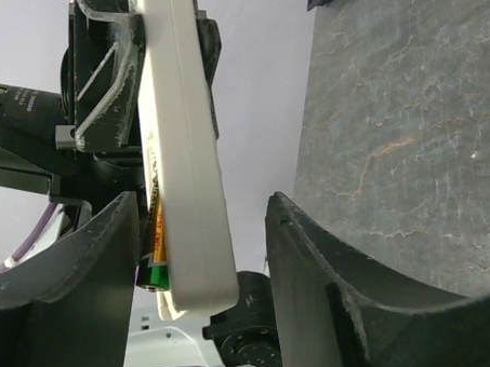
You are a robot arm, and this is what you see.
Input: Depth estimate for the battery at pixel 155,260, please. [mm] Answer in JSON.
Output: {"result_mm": 135}
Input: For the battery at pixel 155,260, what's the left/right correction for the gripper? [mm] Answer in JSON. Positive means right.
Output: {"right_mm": -14}
